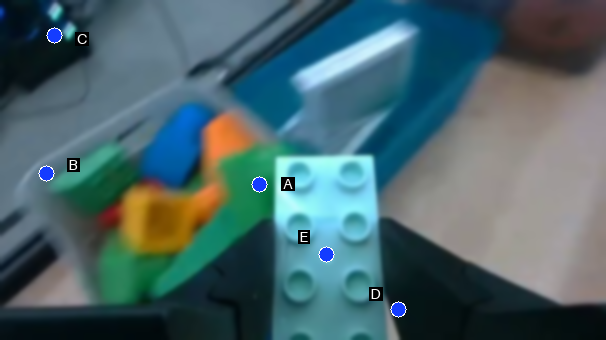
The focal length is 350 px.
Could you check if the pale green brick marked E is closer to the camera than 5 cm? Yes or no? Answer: no
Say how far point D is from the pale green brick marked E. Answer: 2.5 cm
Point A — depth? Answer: 18.3 cm
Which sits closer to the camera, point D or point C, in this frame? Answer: point D
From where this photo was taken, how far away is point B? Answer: 21.2 cm
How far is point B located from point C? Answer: 231.8 cm
